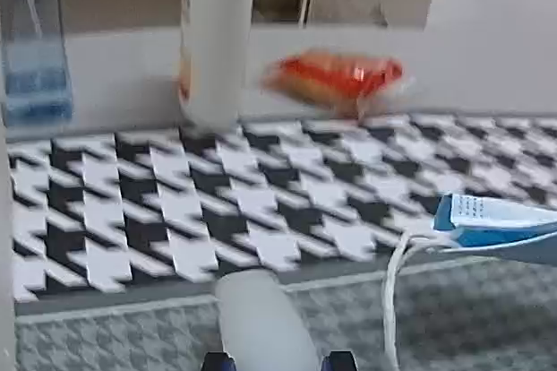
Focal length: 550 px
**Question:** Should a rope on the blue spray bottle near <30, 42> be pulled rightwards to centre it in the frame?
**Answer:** yes

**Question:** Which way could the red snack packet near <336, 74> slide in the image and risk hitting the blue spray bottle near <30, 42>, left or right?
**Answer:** left

